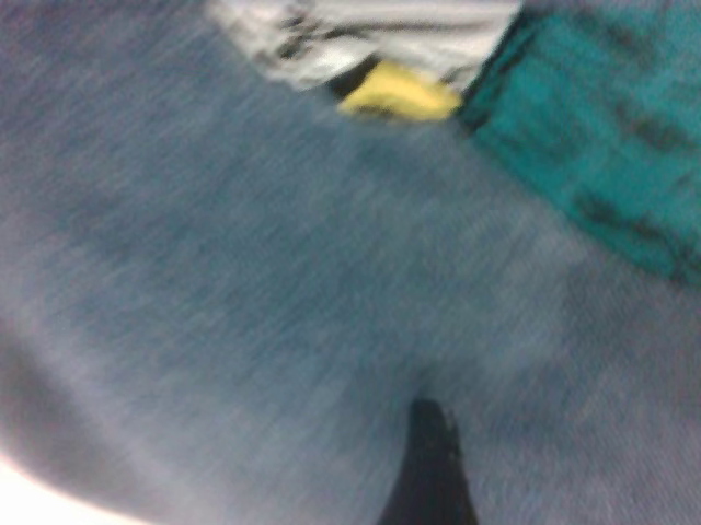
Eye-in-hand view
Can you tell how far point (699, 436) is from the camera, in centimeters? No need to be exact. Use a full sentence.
The distance from the camera to point (699, 436) is 12 centimeters.
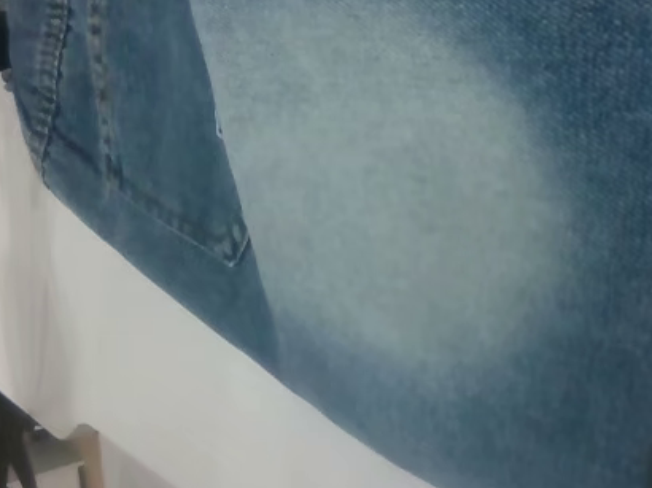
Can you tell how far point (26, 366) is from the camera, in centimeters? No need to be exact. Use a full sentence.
The distance from the camera to point (26, 366) is 59 centimeters.
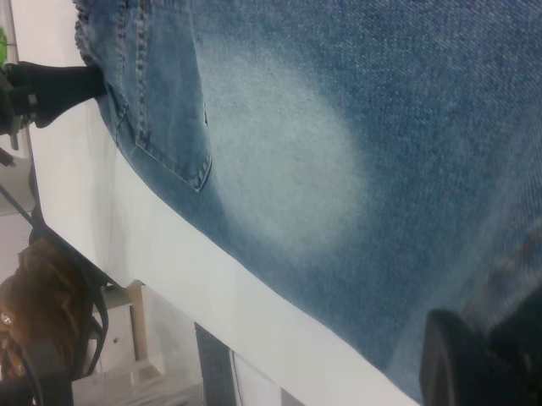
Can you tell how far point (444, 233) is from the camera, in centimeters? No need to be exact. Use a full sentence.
The distance from the camera to point (444, 233) is 18 centimeters.
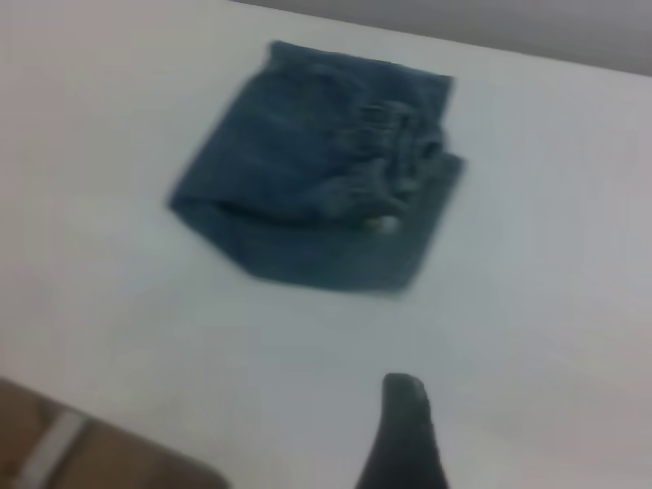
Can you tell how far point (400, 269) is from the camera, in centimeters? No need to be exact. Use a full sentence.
The distance from the camera to point (400, 269) is 55 centimeters.
